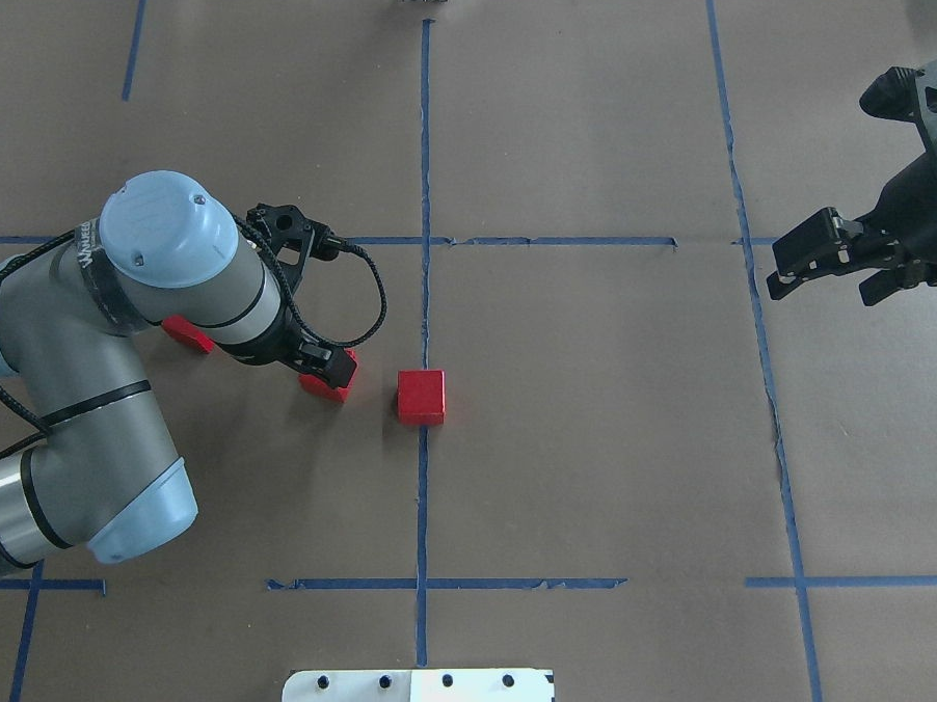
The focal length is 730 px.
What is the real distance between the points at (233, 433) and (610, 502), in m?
0.42
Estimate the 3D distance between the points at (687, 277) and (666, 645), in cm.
41.8
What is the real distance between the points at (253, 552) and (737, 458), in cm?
53.3
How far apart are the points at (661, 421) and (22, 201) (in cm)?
82.0
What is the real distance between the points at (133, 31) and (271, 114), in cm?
24.3
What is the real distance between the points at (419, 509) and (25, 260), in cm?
45.9
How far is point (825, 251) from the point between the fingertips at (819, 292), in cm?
10.1
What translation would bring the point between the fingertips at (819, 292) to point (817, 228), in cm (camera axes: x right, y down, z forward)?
-4.9, -4.2, -9.2
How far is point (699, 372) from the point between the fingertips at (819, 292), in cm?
23.5
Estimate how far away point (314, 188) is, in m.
0.93
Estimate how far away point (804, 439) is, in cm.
81.5
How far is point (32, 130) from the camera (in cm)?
94.8
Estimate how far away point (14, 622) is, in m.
0.74
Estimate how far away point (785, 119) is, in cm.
97.1
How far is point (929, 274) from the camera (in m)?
0.59
